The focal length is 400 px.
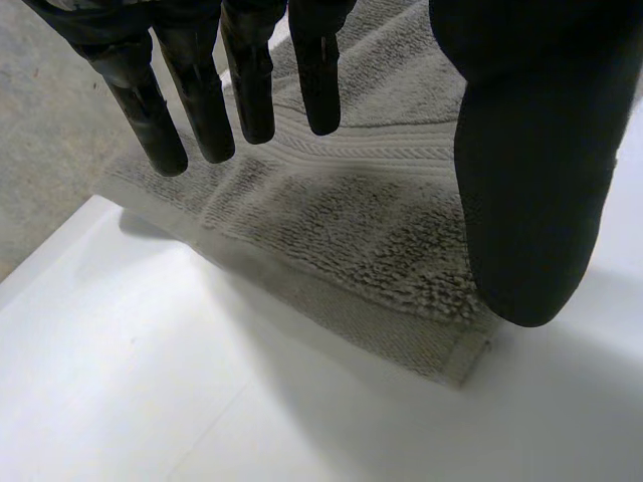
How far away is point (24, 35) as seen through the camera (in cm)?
49.0

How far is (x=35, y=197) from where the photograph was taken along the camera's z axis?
54.2 cm

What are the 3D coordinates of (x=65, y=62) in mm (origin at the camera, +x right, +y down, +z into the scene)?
(-341, -242, 519)

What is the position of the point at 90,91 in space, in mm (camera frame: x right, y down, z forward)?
(-322, -212, 543)

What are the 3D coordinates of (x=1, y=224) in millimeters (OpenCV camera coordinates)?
(-435, -27, 530)

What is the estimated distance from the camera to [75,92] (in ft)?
1.751

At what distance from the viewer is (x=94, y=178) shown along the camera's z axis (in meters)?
0.574

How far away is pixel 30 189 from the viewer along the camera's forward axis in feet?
1.760

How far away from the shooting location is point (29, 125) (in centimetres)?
51.7

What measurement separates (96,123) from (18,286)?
0.806 feet

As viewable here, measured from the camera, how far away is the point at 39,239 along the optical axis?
21.94 inches

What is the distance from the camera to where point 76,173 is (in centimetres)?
56.0

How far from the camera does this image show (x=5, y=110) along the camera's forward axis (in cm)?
50.0

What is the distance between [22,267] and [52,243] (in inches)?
2.11
